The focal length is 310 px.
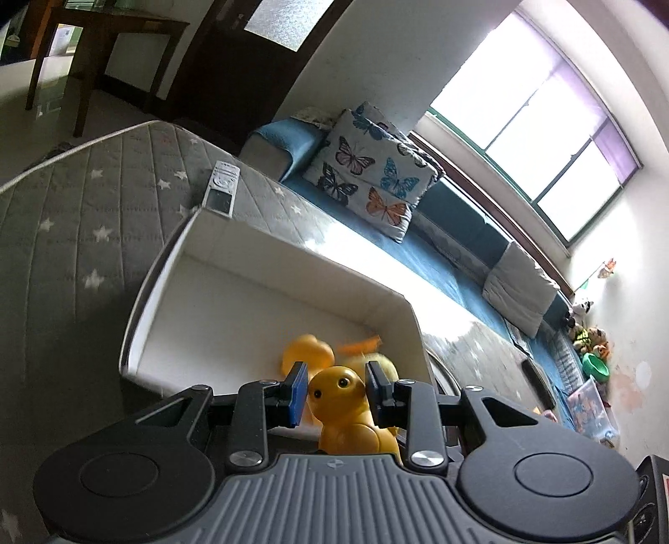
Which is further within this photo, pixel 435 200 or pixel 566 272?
pixel 566 272

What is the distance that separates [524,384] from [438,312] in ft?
1.00

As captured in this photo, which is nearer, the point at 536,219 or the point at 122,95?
the point at 122,95

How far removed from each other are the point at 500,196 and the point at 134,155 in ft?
8.63

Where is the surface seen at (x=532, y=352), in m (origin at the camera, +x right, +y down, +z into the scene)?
(1.285, 0.380, 1.734)

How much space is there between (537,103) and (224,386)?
2.98 metres

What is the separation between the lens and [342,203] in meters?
1.48

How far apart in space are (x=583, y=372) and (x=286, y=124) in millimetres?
2422

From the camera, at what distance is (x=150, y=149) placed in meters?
0.40

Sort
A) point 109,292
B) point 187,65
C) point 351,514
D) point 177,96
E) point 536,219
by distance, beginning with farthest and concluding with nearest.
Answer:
point 536,219 → point 177,96 → point 187,65 → point 109,292 → point 351,514

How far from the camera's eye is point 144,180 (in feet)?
1.15

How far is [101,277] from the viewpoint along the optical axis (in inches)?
9.31

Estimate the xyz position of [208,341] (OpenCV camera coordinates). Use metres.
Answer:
(-0.117, 0.043, 0.263)

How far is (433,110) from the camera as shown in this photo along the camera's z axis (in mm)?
2115

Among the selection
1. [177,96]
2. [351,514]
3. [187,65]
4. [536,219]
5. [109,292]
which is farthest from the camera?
[536,219]

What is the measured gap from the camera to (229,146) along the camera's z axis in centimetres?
186.0

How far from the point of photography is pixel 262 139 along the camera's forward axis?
106.4 cm

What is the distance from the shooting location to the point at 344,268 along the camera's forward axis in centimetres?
34.2

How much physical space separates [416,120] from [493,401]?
1.95 m

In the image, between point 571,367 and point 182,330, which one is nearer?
point 182,330

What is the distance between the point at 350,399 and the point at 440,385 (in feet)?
1.12

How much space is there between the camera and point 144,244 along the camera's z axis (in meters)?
0.29

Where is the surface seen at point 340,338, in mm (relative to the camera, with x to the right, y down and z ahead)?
(5, 52, 369)
